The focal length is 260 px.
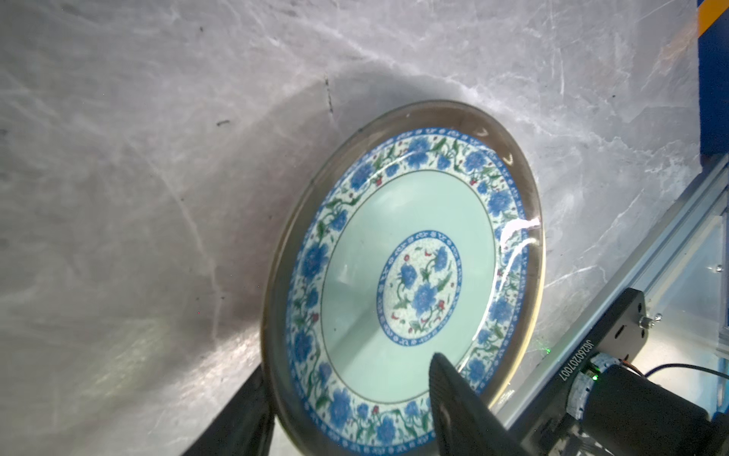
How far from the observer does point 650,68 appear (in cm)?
20.6

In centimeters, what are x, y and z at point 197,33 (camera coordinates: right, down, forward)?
(-5.6, -6.4, 9.1)

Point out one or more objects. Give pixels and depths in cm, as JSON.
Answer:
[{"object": "plate", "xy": [403, 253], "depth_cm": 11.8}]

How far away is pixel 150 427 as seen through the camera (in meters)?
0.105

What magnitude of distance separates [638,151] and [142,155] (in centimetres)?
34.5

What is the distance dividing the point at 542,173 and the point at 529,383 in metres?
0.160

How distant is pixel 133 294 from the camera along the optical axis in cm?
9.5

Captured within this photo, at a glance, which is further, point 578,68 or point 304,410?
point 578,68

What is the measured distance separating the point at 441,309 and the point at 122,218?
140mm

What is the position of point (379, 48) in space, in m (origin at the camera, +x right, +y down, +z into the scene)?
(0.011, -0.076, 0.118)

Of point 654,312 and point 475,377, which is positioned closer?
point 475,377

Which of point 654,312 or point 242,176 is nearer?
point 242,176

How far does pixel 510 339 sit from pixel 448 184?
0.311 ft

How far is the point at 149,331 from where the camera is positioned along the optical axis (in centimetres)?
9.9

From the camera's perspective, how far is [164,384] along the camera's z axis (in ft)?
0.342

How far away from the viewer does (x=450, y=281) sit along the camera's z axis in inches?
5.18

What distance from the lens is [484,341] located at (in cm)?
14.5

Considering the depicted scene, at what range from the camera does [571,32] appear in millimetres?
165
